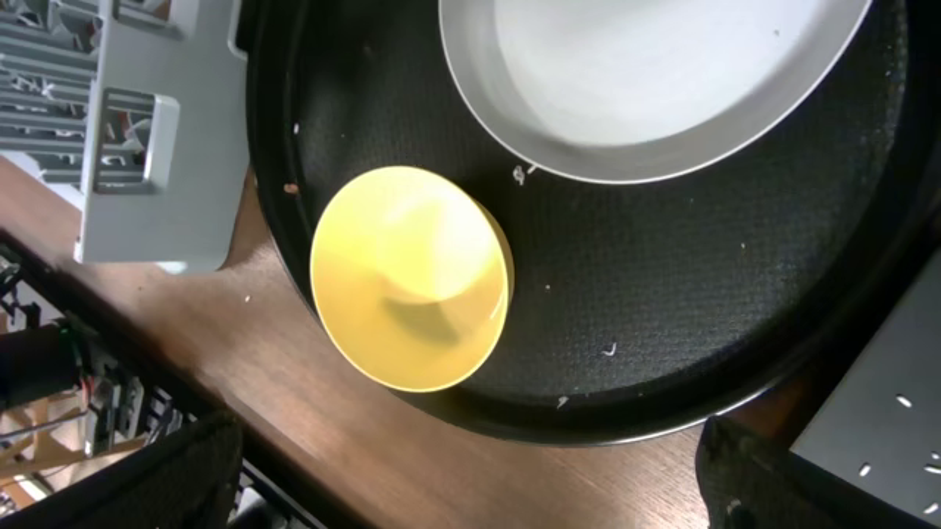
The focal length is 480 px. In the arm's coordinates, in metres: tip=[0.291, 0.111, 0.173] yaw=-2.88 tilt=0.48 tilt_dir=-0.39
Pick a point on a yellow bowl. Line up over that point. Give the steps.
Yellow bowl: pixel (409, 252)
Spot straight below the gripper: (595, 284)
Offset right in the picture ≈ -0.113 m
Offset up in the picture ≈ 0.012 m
Picture right, in the arm's axes = (cos(yaw), sin(yaw)) = (cos(-2.88), sin(-2.88)) = (-0.966, -0.259)
Picture up, in the arm's axes = (-sin(yaw), cos(yaw)) = (0.259, -0.966)
Move = offset right * picture right + offset up * picture up = -0.113 * (-0.966, -0.259) + 0.012 * (0.259, -0.966) = (0.112, 0.018) m
Goal = tip + move = (0.291, 0.111) + (0.112, 0.018) = (0.403, 0.129) m
Distance to move = sqrt(0.112^2 + 0.018^2) = 0.113 m
Lined up already (within 0.02 m)? 0.113 >= 0.02, so no
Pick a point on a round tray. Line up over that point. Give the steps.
Round tray: pixel (700, 274)
Spot straight below the gripper: (595, 284)
Offset right in the picture ≈ 0.052 m
Offset up in the picture ≈ 0.009 m
Picture right, in the arm's axes = (cos(yaw), sin(yaw)) = (cos(-2.88), sin(-2.88)) = (-0.966, -0.259)
Picture up, in the arm's axes = (-sin(yaw), cos(yaw)) = (0.259, -0.966)
Move = offset right * picture right + offset up * picture up = 0.052 * (-0.966, -0.259) + 0.009 * (0.259, -0.966) = (-0.048, -0.022) m
Goal = tip + move = (0.291, 0.111) + (-0.048, -0.022) = (0.243, 0.089) m
Distance to move = sqrt((-0.048)^2 + (-0.022)^2) = 0.053 m
Lined up already (within 0.02 m)? 0.053 >= 0.02, so no
